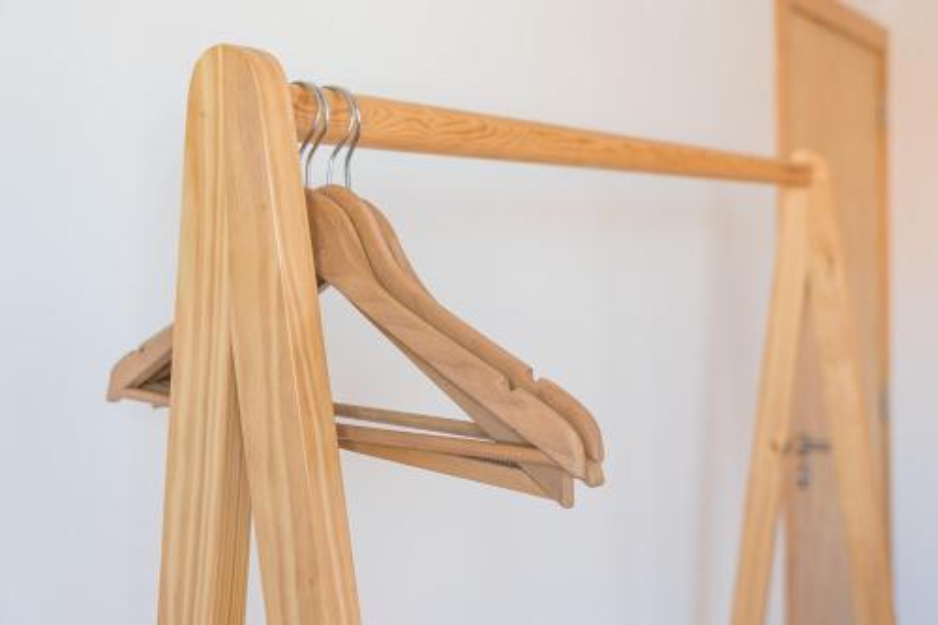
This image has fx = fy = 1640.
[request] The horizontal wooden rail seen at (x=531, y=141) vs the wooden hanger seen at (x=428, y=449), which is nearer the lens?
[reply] The wooden hanger is the nearer one.
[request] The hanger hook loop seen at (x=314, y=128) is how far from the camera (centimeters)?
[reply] Approximately 115.1 centimeters.
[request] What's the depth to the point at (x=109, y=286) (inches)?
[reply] That's 55.6 inches.
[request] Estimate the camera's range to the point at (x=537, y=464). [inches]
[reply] Estimated at 41.8 inches.
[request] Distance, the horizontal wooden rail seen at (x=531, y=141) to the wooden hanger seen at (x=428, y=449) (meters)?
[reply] I'd say 0.391 meters.
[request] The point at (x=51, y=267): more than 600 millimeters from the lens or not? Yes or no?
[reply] yes
